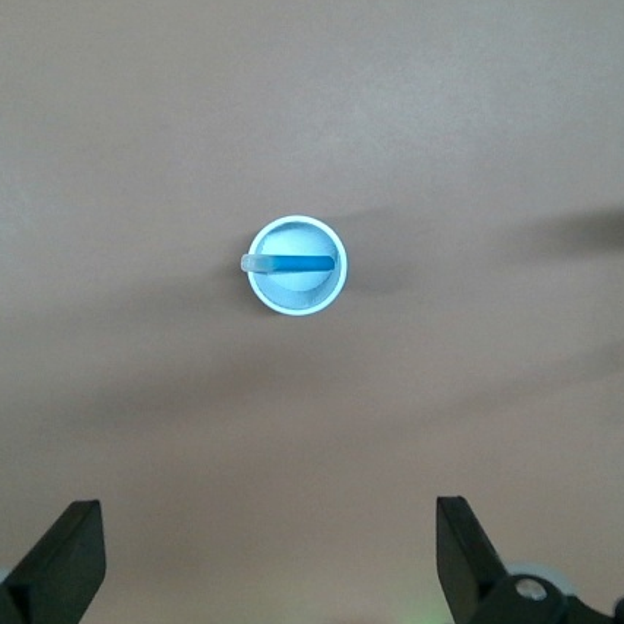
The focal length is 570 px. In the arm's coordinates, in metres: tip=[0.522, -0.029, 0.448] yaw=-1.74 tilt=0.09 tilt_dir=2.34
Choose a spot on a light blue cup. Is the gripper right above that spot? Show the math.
Light blue cup: at (298, 293)
Going straight down, the gripper lands at: (315, 279)
Offset right in the image: about -0.017 m
Offset up in the image: about -0.013 m
Image right, in the arm's axes = (cos(yaw), sin(yaw)) = (cos(-1.74), sin(-1.74)) = (-0.168, -0.986)
Image up, in the arm's axes = (-sin(yaw), cos(yaw)) = (0.986, -0.168)
Move = offset right * image right + offset up * image up = -0.017 * (-0.168, -0.986) + (-0.013) * (0.986, -0.168) = (-0.010, 0.019) m
Goal = tip + move = (0.522, -0.029) + (-0.010, 0.019) = (0.512, -0.010) m
Distance to move = sqrt((-0.010)^2 + 0.019^2) = 0.021 m
Lined up (within 0.02 m)? 0.021 >= 0.02, so no
